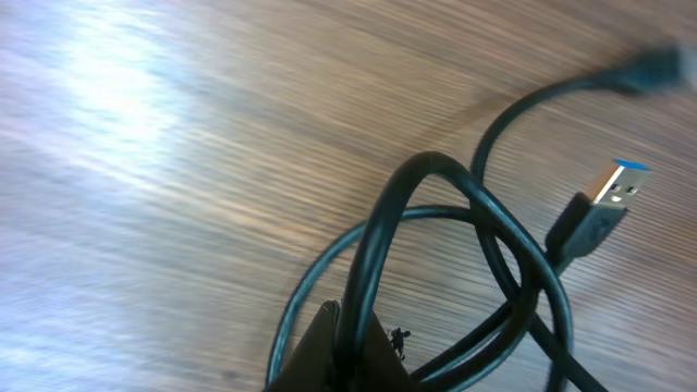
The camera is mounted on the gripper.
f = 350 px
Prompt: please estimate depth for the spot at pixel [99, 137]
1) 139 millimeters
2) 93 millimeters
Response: 1)

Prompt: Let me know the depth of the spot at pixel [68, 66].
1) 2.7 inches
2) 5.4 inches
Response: 2)

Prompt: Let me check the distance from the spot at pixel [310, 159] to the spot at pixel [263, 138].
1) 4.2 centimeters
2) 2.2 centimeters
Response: 2)

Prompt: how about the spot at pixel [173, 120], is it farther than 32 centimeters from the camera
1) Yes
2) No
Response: 2)

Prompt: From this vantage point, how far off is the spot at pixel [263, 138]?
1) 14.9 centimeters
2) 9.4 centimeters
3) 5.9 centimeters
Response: 1)

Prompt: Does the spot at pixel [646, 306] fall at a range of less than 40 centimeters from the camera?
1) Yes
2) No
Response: 1)

